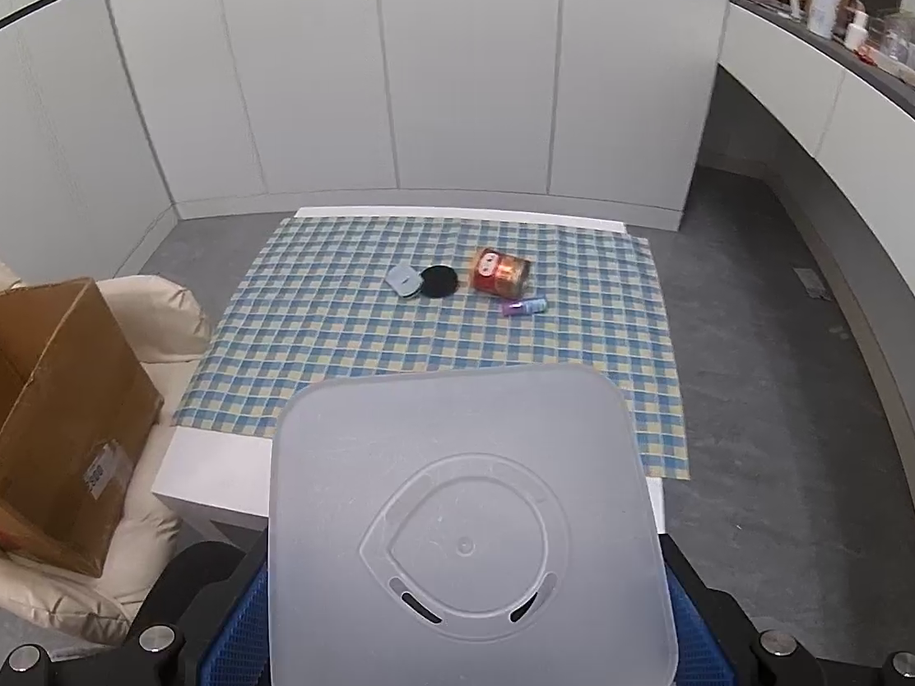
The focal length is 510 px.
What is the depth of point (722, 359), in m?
1.182
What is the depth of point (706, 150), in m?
1.767
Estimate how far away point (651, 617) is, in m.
0.091
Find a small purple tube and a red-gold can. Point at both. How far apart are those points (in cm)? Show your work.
Small purple tube: at (523, 306), depth ≈ 63.3 cm
Red-gold can: at (501, 271), depth ≈ 61.0 cm
Gap across the image ≈ 5.0 cm
Depth gap = 63.3 - 61.0 = 2.3 cm
Total distance = √(gap across the image² + depth gap²) = √(5.0² + 2.3²) = 5.5 cm
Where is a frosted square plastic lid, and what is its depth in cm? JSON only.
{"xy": [469, 549], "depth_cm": 9.8}
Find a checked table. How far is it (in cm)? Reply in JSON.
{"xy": [313, 342], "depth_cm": 61.2}
